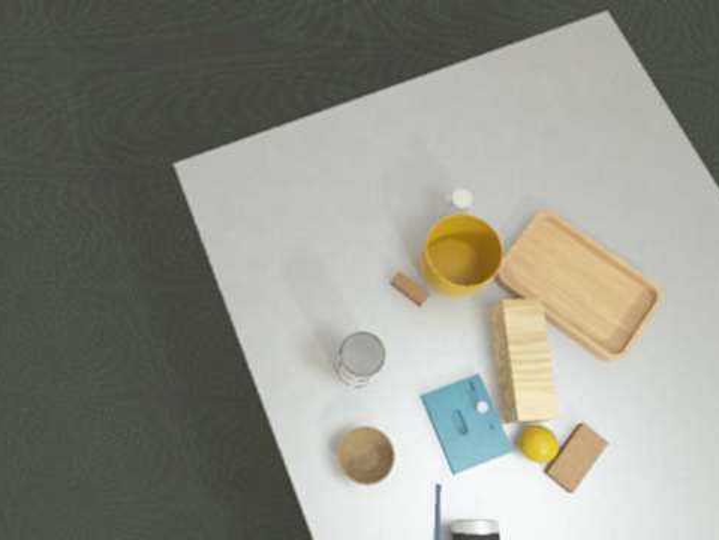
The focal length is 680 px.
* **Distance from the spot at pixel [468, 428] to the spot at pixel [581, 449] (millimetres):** 168
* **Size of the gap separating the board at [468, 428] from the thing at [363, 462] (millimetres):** 77
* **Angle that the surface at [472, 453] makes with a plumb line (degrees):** 90
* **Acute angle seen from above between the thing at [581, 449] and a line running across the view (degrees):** 50
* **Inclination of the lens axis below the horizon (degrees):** 72
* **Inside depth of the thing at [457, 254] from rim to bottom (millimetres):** 89
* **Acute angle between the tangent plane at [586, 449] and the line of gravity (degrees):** 90
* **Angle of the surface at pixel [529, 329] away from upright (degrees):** 90
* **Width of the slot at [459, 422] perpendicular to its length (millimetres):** 17
